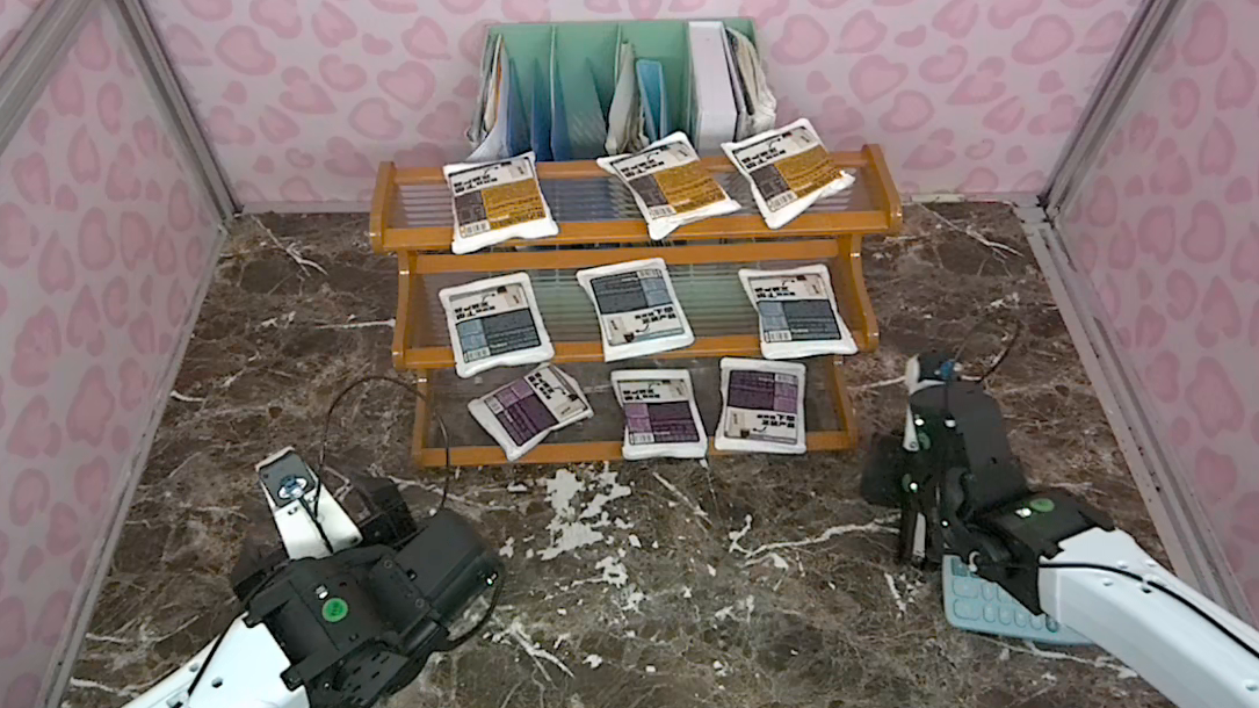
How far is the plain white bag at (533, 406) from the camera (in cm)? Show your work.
Edge pixels: (490, 431), (576, 381)
Actual size: about 11.4 cm
Apparent size = sqrt((576 - 490)^2 + (431 - 381)^2) = 99 px
Focal length: about 870 px
Depth = focal length * actual size / apparent size = 870 * 11.4 / 99 = 100.2 cm
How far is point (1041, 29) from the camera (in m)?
1.073
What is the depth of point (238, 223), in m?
1.260
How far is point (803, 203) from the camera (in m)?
0.799
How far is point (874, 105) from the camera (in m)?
1.158
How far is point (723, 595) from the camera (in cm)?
88.3
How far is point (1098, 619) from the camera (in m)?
0.552
